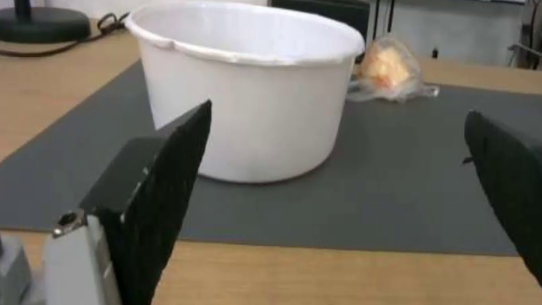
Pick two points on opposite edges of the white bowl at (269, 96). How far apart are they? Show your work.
Actual span ≈ 17.4 cm
Opposite edges: (146, 81), (343, 106)
Apparent span = √((343 - 146)² + (106 - 81)²) = 199 px
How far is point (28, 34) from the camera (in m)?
0.534
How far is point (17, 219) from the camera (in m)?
0.224
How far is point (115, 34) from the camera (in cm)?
65.0
